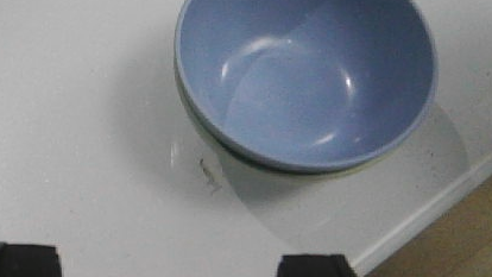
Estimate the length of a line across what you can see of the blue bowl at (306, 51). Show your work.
Physical span ≈ 13.2 cm
Edge pixels: (176, 58), (434, 58)
Apparent span = 434 - 176 = 258 px
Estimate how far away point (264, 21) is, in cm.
35.3
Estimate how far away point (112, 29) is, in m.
0.386
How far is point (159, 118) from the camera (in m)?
0.360
